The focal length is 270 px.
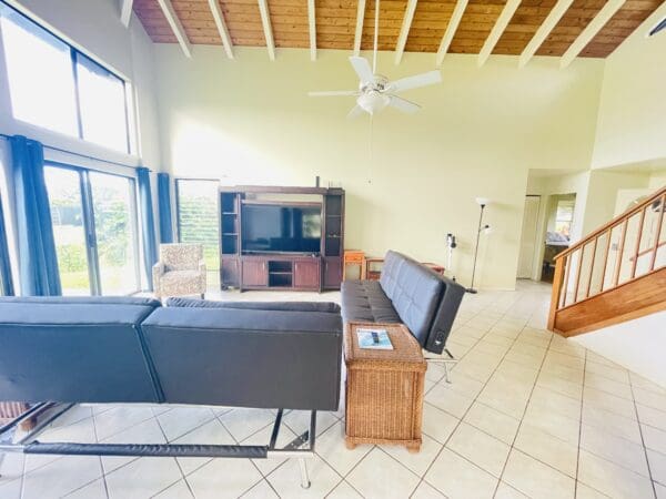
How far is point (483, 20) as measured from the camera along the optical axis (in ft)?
13.5

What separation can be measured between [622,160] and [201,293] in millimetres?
6891

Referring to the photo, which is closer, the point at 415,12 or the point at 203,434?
the point at 203,434

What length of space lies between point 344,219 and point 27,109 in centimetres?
408

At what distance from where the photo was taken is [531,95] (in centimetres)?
472

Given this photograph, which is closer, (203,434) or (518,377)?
(203,434)

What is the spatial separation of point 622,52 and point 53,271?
852cm

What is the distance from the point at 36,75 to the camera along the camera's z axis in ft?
9.52

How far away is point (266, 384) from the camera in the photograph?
4.37 feet

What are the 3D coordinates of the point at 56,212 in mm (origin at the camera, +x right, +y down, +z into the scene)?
(-3299, -443, 3188)

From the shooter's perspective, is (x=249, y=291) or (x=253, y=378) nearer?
(x=253, y=378)

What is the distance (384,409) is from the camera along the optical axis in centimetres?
155

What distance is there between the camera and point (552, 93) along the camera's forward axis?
4.70 meters

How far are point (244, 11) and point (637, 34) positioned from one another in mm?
6005

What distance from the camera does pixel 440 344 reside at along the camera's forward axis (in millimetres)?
2057

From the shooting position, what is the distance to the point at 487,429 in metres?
1.77

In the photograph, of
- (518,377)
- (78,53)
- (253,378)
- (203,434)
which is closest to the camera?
(253,378)

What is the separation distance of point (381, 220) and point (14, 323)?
15.0 feet

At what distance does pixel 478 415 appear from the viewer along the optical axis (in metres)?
1.91

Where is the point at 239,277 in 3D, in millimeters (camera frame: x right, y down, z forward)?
(-1642, 495, 4684)

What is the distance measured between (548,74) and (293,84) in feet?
14.7

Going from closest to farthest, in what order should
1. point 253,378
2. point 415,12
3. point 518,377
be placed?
point 253,378, point 518,377, point 415,12

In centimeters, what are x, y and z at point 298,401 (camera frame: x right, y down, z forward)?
(-18, 78, 137)
